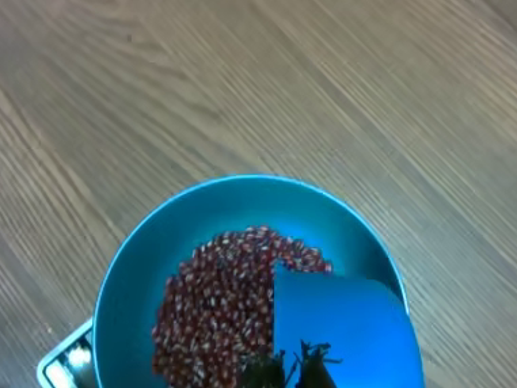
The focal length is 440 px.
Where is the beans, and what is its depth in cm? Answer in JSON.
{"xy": [212, 314], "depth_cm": 28.1}
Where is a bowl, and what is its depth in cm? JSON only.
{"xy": [132, 314], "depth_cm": 26.1}
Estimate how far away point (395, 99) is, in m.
0.375
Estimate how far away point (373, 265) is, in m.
0.258
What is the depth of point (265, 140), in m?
0.363
